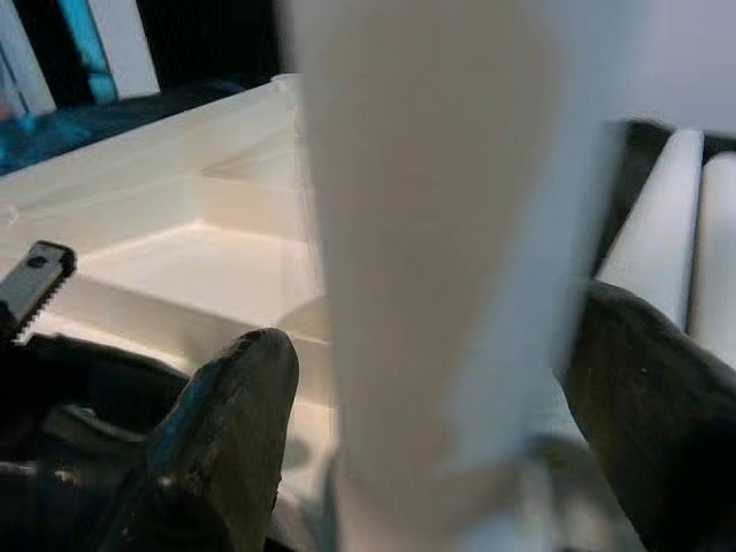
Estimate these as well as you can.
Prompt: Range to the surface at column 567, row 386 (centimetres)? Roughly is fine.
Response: 8 centimetres

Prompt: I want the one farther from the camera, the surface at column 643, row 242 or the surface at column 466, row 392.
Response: The surface at column 643, row 242

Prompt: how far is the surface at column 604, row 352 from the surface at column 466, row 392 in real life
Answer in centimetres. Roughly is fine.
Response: 2 centimetres

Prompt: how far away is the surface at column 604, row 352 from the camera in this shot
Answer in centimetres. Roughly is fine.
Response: 7 centimetres

